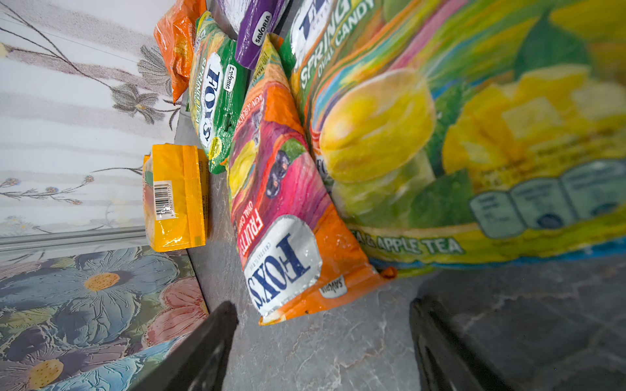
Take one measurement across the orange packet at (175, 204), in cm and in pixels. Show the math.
Actual size ≈ 13.0 cm
Edge pixels: (175, 145), (175, 249)
Size in the image = 249 - 145 = 104 px
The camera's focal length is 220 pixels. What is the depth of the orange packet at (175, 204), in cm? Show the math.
Distance from the camera = focal length · actual size / size in the image = 220 · 13.0 / 104 = 27.5 cm
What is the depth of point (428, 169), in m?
0.06
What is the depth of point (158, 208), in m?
0.28
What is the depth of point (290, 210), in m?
0.11
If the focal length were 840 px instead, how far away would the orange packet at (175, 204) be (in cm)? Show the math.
Distance from the camera = focal length · actual size / size in the image = 840 · 13.0 / 104 = 105.0 cm
